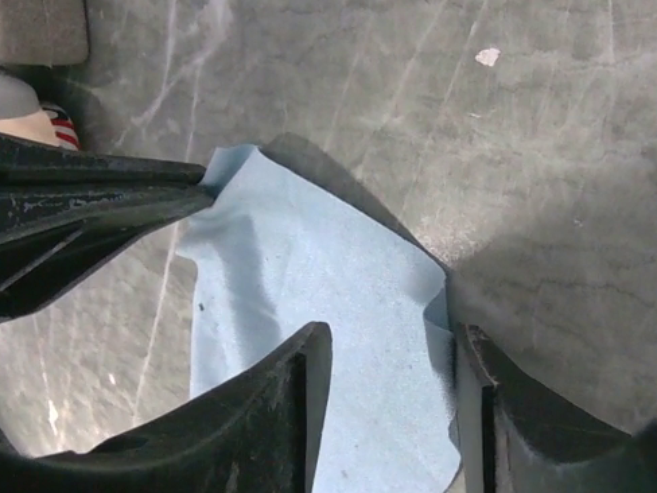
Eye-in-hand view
Pixel (558, 228) or pixel (365, 35): which one is nearer the camera?
Answer:
pixel (558, 228)
What's the range from the camera to pixel (168, 240)? A rough figure will do.
Answer:
261mm
how far away is pixel (365, 212) from the camera in this shot
A rough figure will do.
Answer:
167mm
what is distance of pixel (148, 415) to the camera
A rough figure will do.
Answer:
328mm
Would you say pixel (370, 346) sits under 300mm away from the camera?
Answer:
yes
depth of pixel (230, 321)
A rough figure will do.
Answer:
228mm
Q: distance between pixel (230, 321) and pixel (148, 415)? A rough figure will do.
Answer:
132mm
